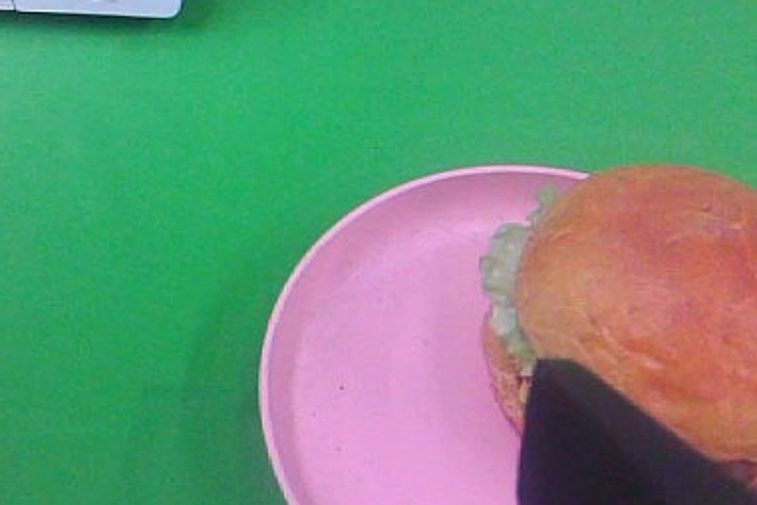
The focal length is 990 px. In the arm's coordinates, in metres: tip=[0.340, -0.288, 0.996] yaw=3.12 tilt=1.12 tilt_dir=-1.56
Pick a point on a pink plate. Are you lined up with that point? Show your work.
Pink plate: at (382, 438)
Where the gripper would land if lowered vertically: below the image
Gap right in the image ≈ 0.040 m
Gap up in the image ≈ 0.120 m
Image right, in the arm's axes = (cos(yaw), sin(yaw)) = (cos(3.12), sin(3.12)) = (-1.000, 0.022)
Image up, in the arm's axes = (-sin(yaw), cos(yaw)) = (-0.022, -1.000)
Move = gap right × image right + gap up × image up = 0.040 × (-1.000, 0.022) + 0.120 × (-0.022, -1.000) = (-0.043, -0.119) m
Goal = tip + move = (0.340, -0.288) + (-0.043, -0.119) = (0.297, -0.407) m
Distance to move = √((-0.043)² + (-0.119)²) = 0.127 m
Lined up (within 0.02 m)? 0.127 ≥ 0.02, so no
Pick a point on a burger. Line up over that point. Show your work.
Burger: at (670, 309)
Where the gripper would land if lowered vertically: below the image
Gap right in the image ≈ 0.115 m
Gap up in the image ≈ 0.104 m
Image right, in the arm's axes = (cos(yaw), sin(yaw)) = (cos(3.12), sin(3.12)) = (-1.000, 0.022)
Image up, in the arm's axes = (-sin(yaw), cos(yaw)) = (-0.022, -1.000)
Move = gap right × image right + gap up × image up = 0.115 × (-1.000, 0.022) + 0.104 × (-0.022, -1.000) = (-0.117, -0.101) m
Goal = tip + move = (0.340, -0.288) + (-0.117, -0.101) = (0.223, -0.389) m
Distance to move = √((-0.117)² + (-0.101)²) = 0.155 m
Lined up already (within 0.02 m)? 0.155 ≥ 0.02, so no
